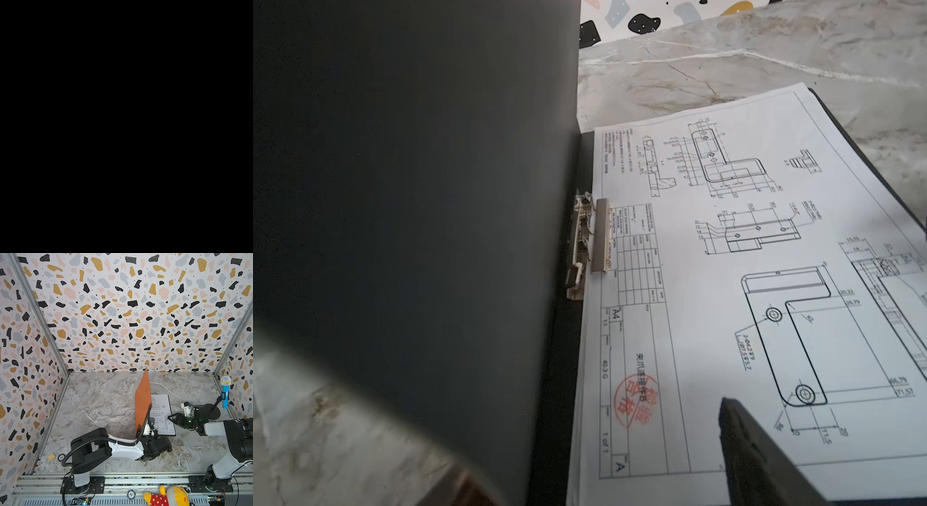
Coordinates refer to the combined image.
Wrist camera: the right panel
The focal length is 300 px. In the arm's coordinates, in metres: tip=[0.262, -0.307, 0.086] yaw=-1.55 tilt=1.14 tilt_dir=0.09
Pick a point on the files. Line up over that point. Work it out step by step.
Files: at (784, 291)
Where the gripper would land: (643, 455)
Offset right in the image ≈ 0.092 m
Offset up in the image ≈ 0.077 m
Image right, in the arm's axes = (cos(yaw), sin(yaw)) = (cos(-1.55), sin(-1.55)) = (0.021, -1.000)
Image up, in the arm's axes = (-sin(yaw), cos(yaw)) = (1.000, 0.021)
Move = offset right × image right + offset up × image up = 0.092 × (0.021, -1.000) + 0.077 × (1.000, 0.021) = (0.079, -0.090) m
Target = tip + move = (0.262, -0.307) + (0.079, -0.090) = (0.341, -0.397) m
Length of the move = √(0.079² + (-0.090)²) = 0.120 m
Lined up to begin with (within 0.02 m)? 0.120 ≥ 0.02, so no
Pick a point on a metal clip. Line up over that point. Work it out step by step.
Metal clip: at (591, 239)
Where the gripper would land: (643, 455)
Offset right in the image ≈ -0.034 m
Offset up in the image ≈ 0.133 m
Image right, in the arm's axes = (cos(yaw), sin(yaw)) = (cos(-1.55), sin(-1.55)) = (0.021, -1.000)
Image up, in the arm's axes = (-sin(yaw), cos(yaw)) = (1.000, 0.021)
Move = offset right × image right + offset up × image up = -0.034 × (0.021, -1.000) + 0.133 × (1.000, 0.021) = (0.132, 0.037) m
Target = tip + move = (0.262, -0.307) + (0.132, 0.037) = (0.394, -0.270) m
Length of the move = √(0.132² + 0.037²) = 0.137 m
Lined up to begin with (within 0.02 m)? 0.137 ≥ 0.02, so no
